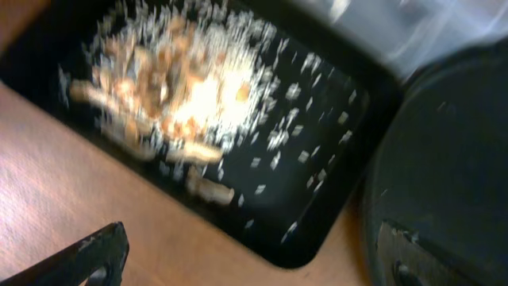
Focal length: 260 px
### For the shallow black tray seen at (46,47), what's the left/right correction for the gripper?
My estimate is 170 mm left.

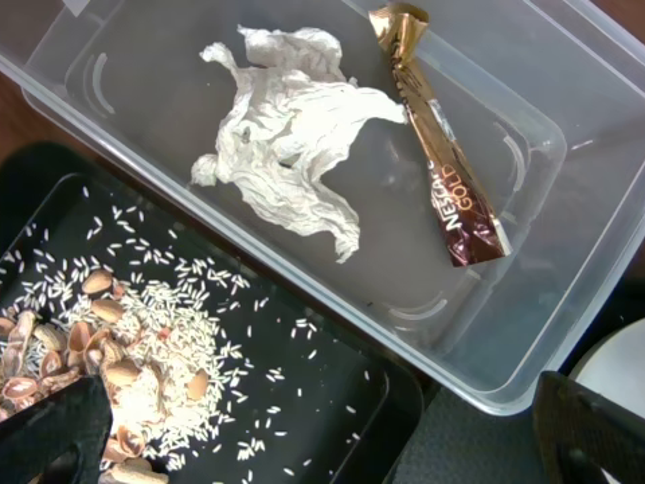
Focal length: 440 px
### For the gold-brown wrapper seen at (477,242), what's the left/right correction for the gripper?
My estimate is 95 mm right.

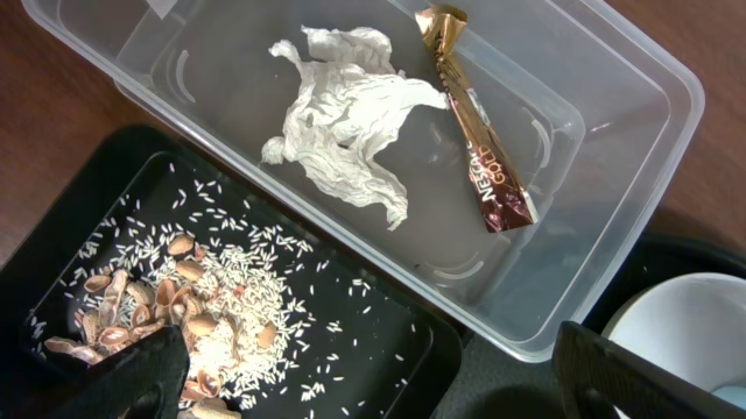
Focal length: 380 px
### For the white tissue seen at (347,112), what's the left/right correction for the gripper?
My estimate is 17 mm left.

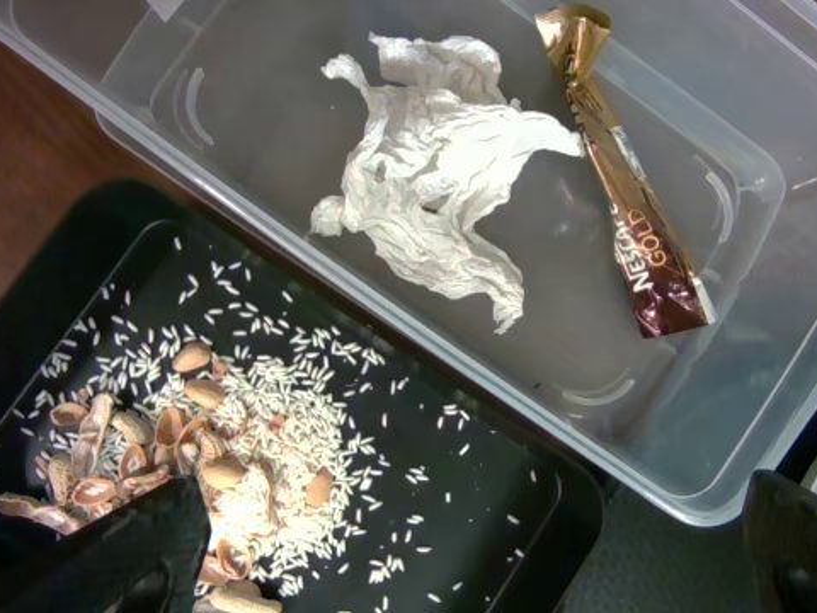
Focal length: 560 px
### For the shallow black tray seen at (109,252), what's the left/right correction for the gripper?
My estimate is 178 mm left.

